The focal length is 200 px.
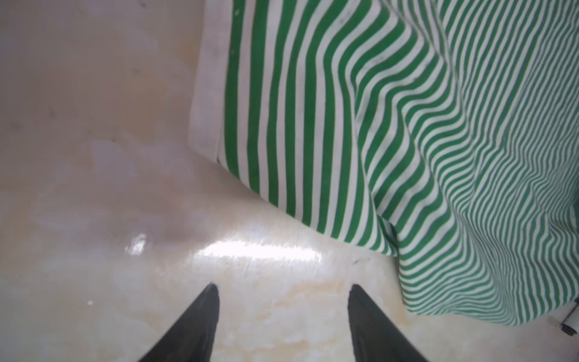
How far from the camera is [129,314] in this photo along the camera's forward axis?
0.12 metres

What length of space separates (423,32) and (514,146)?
153mm

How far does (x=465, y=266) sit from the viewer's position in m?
0.18

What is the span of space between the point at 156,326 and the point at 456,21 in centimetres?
26.8

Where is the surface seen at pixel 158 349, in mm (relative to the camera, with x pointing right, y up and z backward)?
(-37, -47, -61)

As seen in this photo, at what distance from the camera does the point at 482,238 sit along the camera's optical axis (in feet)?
0.67

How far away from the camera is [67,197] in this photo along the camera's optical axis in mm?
94

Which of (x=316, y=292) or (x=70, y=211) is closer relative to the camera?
(x=70, y=211)

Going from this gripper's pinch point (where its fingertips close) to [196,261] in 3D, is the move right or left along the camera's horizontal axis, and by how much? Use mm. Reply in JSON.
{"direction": "left", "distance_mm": 51}

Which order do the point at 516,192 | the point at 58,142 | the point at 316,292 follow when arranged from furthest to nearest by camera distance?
the point at 516,192 > the point at 316,292 > the point at 58,142

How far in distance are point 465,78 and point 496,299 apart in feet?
0.77

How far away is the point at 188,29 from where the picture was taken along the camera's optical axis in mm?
94

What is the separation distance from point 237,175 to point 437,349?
29.9 centimetres

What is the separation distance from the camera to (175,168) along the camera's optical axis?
0.11 meters

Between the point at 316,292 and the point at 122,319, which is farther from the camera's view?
the point at 316,292

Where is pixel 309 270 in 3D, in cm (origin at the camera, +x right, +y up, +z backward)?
(1.9, -6.2, -14.9)

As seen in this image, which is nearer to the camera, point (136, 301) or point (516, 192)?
point (136, 301)

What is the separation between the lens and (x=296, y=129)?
0.372ft

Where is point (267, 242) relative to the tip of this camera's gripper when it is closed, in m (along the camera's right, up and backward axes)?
(-0.010, 0.013, -0.038)

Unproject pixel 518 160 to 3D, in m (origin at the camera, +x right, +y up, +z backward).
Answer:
(0.226, 0.018, -0.194)

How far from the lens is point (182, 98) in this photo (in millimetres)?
100

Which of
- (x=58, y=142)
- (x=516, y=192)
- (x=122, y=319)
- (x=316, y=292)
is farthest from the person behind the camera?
(x=516, y=192)

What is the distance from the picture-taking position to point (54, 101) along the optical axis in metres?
0.09

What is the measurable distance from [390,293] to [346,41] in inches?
7.56

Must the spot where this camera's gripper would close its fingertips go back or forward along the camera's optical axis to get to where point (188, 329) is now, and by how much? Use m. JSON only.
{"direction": "back", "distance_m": 0.026}

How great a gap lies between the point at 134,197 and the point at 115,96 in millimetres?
45

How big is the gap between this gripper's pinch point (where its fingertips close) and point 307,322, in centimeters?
8.7
